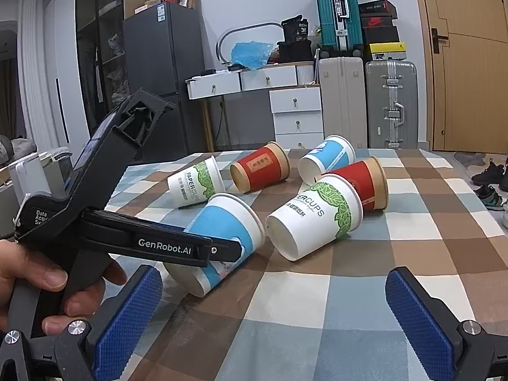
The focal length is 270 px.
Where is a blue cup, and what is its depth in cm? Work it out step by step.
Location: (333, 154)
Endpoints: (299, 172), (351, 144)
Apparent size = √((351 − 299)² + (172 − 144)²) = 59 px
Physical size ≈ 10.5 cm
Depth = focal length × physical size / apparent size = 270 × 10.5 / 59 = 48.1 cm
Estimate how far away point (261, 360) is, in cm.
16.9
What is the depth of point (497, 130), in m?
1.79
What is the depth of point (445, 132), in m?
1.98
